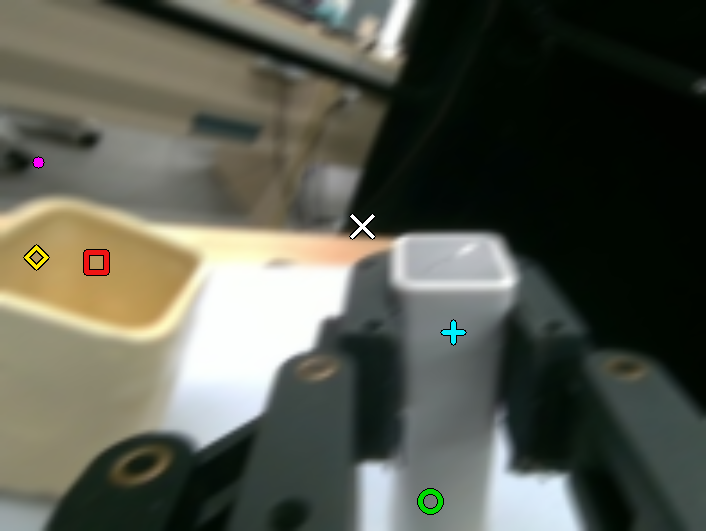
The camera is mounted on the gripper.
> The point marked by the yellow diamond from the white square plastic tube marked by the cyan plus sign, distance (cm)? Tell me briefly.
Roughly 22.4 centimetres in a straight line.
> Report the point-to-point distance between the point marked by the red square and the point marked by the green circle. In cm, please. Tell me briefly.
Approximately 21.6 centimetres.
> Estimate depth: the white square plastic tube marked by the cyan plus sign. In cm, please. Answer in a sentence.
I'd estimate 8.8 centimetres.
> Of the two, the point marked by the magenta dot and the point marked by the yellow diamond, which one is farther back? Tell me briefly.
The point marked by the magenta dot.
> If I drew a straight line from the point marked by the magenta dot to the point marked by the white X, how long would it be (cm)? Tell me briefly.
Roughly 107.5 centimetres in a straight line.
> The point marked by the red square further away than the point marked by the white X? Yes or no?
no
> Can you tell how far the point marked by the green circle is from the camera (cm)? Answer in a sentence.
It's about 10.6 centimetres away.
